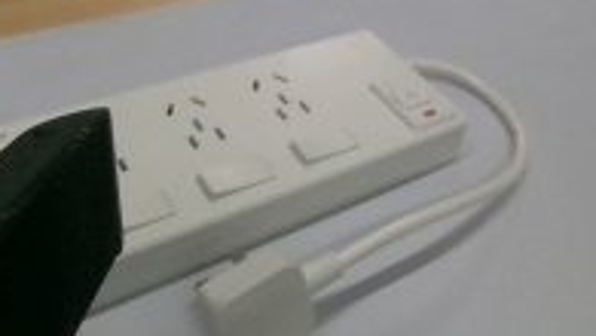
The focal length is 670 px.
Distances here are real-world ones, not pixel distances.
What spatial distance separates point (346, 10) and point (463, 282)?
0.208 metres

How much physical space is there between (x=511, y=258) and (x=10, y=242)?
0.258m

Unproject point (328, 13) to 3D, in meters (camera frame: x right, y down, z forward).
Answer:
(0.020, -0.099, 0.418)

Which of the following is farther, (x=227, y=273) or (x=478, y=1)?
(x=478, y=1)

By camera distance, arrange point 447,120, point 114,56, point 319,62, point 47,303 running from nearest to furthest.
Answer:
point 47,303, point 447,120, point 319,62, point 114,56

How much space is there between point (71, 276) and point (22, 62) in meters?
0.297

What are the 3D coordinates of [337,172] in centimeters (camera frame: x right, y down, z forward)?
(1.7, 0.1, 28.7)

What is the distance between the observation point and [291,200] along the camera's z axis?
27.9 cm

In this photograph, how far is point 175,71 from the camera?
0.360 meters

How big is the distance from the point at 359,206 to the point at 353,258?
55 mm

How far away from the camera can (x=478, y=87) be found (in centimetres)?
37.1

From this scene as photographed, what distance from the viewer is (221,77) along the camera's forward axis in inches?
12.64

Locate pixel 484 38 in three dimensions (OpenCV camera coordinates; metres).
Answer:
(0.121, -0.084, 0.420)

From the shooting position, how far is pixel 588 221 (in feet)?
1.039

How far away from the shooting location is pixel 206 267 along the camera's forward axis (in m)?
0.275

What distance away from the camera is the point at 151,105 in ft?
0.989

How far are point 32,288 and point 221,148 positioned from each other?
0.210 metres

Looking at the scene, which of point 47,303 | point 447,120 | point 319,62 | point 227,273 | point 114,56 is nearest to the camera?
point 47,303

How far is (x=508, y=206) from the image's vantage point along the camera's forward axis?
1.040 feet

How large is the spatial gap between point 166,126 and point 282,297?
0.329ft

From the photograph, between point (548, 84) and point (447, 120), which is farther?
point (548, 84)

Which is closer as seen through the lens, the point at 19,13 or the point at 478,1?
the point at 19,13

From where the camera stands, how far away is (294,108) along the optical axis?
31.0 cm
